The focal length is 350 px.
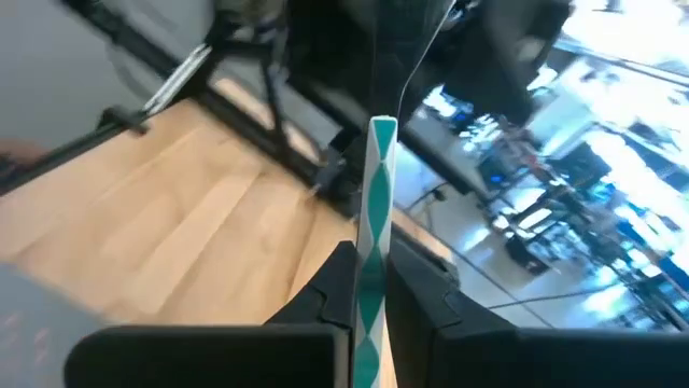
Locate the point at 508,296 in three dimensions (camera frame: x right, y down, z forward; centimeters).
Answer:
(162.1, 97.3, 336.4)

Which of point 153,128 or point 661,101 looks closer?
point 153,128

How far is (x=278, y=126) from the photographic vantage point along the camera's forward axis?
0.70 metres

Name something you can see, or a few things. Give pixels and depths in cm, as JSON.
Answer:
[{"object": "thin white-and-teal striped stick", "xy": [377, 183], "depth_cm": 9.5}]

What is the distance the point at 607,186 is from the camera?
422.4 centimetres

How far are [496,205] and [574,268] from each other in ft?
4.10

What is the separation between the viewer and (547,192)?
14.528 ft

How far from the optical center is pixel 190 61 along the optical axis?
24.24 inches

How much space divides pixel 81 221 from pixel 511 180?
16.210 ft

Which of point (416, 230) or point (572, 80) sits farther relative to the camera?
point (572, 80)

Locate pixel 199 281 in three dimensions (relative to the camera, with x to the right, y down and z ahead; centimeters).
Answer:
(-18.0, 10.8, 44.0)

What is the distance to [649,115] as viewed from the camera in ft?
13.86

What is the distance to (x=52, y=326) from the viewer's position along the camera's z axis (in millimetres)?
190

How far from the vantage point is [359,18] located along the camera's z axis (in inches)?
5.81

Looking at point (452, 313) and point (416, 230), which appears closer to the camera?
point (452, 313)

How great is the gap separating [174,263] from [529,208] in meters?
4.88

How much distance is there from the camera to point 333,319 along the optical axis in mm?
60

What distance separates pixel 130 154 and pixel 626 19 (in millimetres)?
5429
